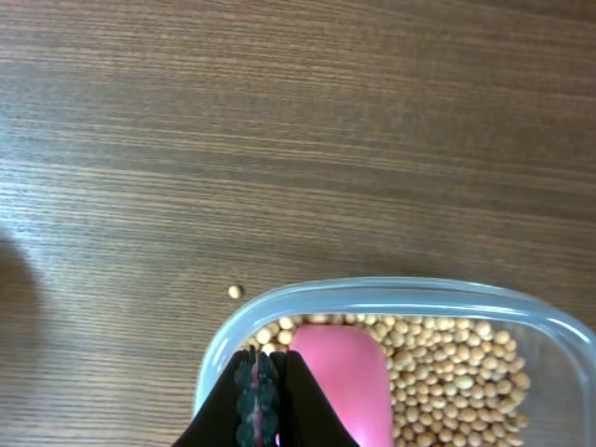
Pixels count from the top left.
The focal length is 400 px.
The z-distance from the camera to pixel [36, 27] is 21.6 centimetres.
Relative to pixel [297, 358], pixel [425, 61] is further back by 15.3 centimetres.
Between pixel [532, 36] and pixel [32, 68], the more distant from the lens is pixel [532, 36].
